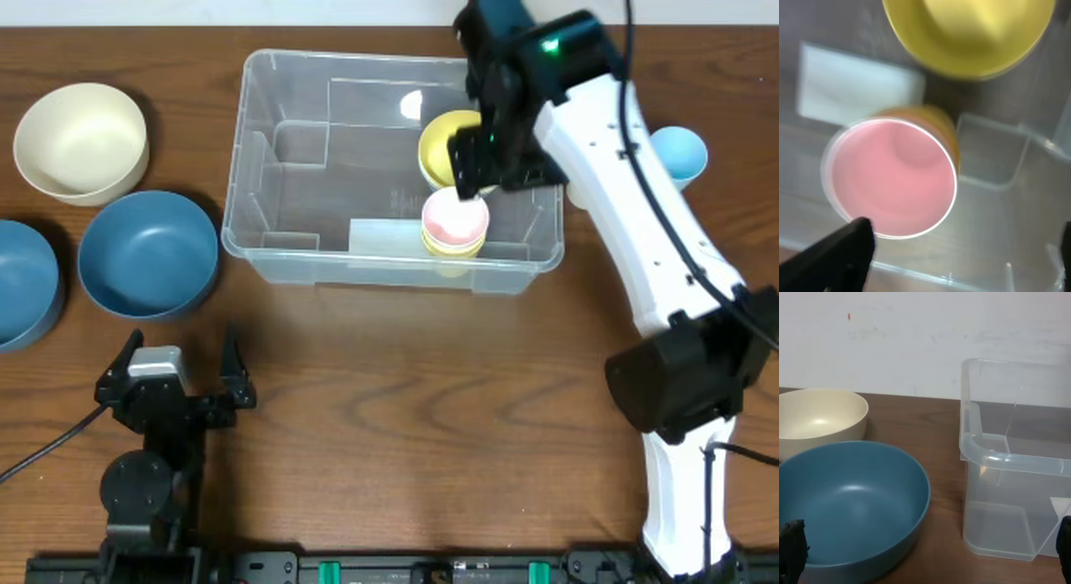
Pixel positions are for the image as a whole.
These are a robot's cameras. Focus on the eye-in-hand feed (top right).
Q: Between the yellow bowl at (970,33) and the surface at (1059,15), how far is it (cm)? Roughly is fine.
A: 10
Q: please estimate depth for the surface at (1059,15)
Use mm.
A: 227
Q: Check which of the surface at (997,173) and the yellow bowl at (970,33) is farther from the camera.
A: surface at (997,173)
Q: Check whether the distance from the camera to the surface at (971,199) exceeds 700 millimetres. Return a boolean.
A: false
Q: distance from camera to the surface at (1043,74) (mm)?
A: 245
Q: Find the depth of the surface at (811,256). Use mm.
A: 73
